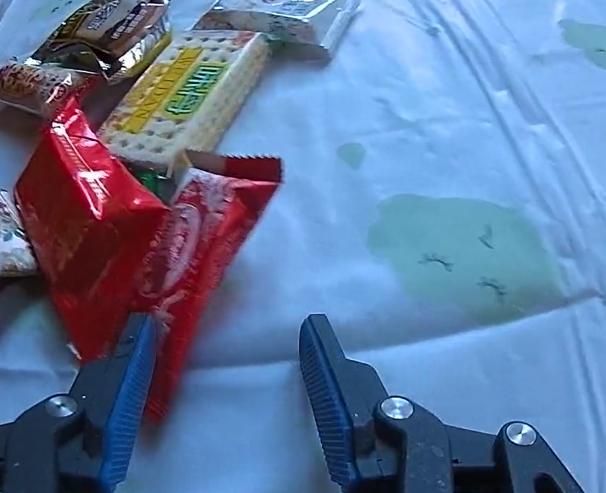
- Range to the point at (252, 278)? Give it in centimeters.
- Approx. 14.6 cm
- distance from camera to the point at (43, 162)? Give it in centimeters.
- Approx. 15.2 cm
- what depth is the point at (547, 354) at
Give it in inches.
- Approx. 4.6 in
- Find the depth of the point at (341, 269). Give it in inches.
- Approx. 5.6 in
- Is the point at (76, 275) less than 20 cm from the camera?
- Yes
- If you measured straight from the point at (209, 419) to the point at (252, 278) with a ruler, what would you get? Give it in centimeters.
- Approx. 5.0 cm
